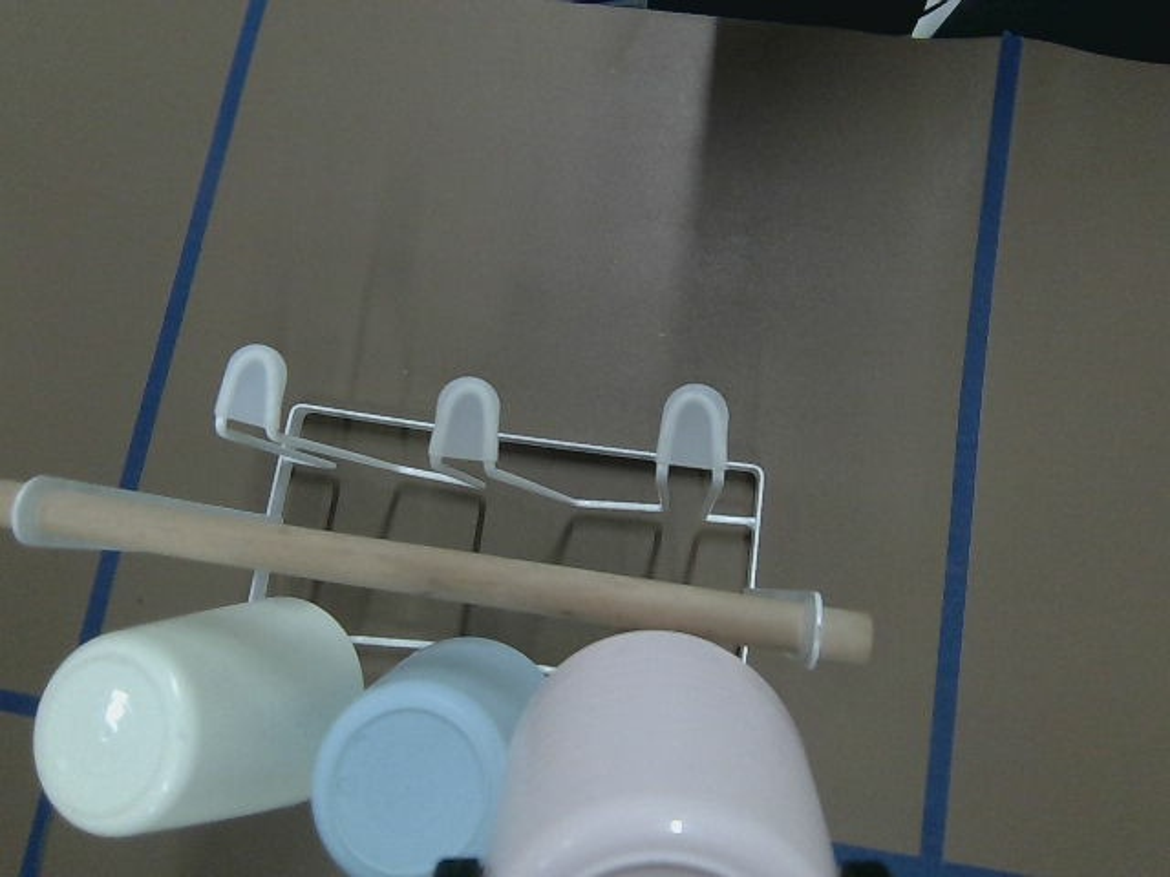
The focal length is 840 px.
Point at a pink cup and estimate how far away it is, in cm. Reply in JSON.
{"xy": [657, 768], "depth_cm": 14.3}
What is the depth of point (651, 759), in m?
0.145
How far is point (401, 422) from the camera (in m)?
0.408
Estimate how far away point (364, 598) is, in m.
0.401
